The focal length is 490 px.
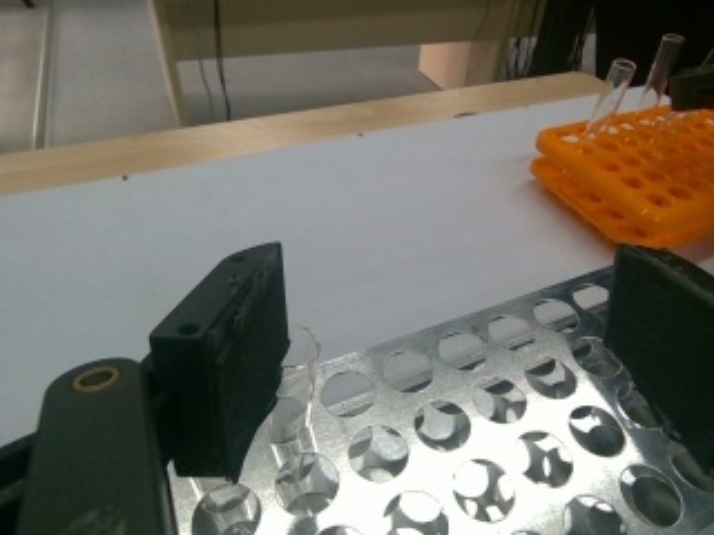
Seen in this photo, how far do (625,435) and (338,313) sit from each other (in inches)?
6.75

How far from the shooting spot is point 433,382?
17.1cm

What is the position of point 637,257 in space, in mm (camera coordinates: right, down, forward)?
(55, -2, 90)

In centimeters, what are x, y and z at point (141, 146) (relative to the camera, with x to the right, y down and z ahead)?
(-19.5, -11.1, 45.9)

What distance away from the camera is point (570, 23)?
1.36m

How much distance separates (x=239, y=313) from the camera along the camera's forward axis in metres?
0.08

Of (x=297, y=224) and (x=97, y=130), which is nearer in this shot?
(x=297, y=224)

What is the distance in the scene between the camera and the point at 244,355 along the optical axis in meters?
0.08

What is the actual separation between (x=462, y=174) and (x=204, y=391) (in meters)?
0.37

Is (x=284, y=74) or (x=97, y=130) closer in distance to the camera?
(x=97, y=130)

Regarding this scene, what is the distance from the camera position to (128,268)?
1.024ft

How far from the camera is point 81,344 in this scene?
0.27 m

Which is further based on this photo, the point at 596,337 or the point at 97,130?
the point at 97,130

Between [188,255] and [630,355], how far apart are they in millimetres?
283

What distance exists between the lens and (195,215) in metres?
0.35

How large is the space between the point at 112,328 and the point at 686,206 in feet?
1.19

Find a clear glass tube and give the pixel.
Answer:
[293,406]

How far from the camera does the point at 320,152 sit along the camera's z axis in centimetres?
42.4
